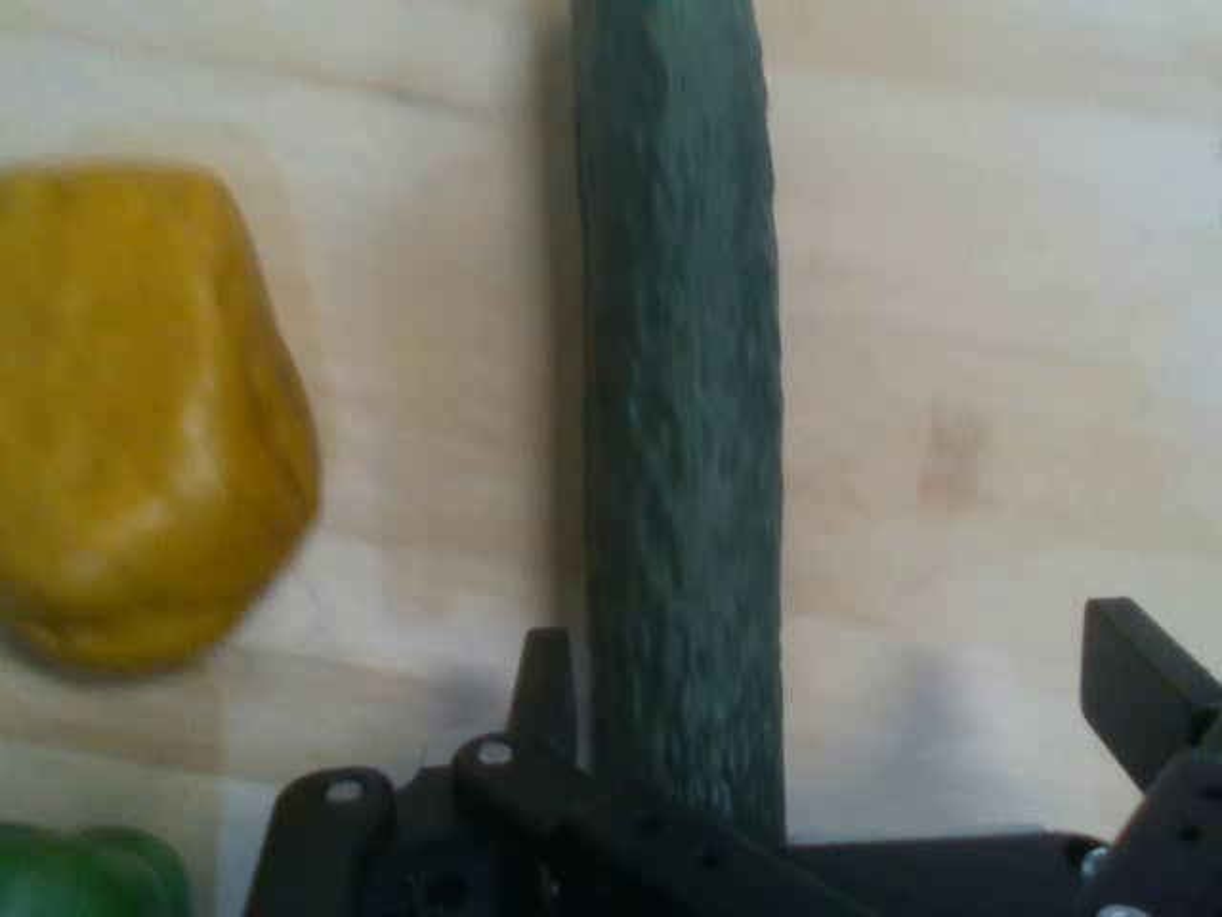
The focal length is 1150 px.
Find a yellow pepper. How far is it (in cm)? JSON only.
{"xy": [144, 409], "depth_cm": 18.8}
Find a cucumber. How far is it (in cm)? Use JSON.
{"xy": [682, 440], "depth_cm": 19.7}
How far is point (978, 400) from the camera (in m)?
0.24
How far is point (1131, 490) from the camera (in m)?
0.24
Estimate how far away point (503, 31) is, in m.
0.26
